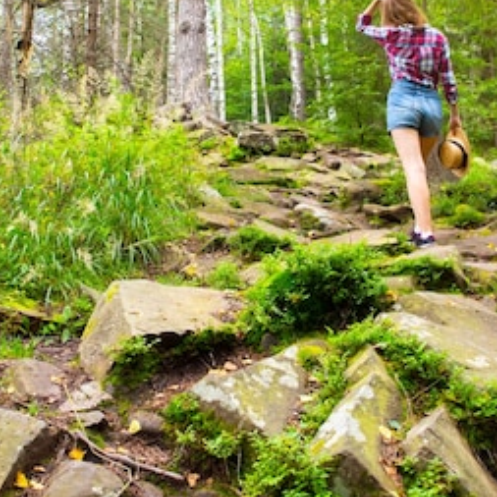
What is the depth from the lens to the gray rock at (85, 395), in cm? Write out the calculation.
Edge pixels: (61, 412), (103, 385)
Actual size parallel to the image plane ~ 23.4 cm
Size in the image = sqrt((103 - 61)**2 + (412 - 385)**2) = 50 px
Focal length ~ 650 px
Distance from the camera = focal length * actual size / size in the image = 650 * 23.4 / 50 = 304.2 cm
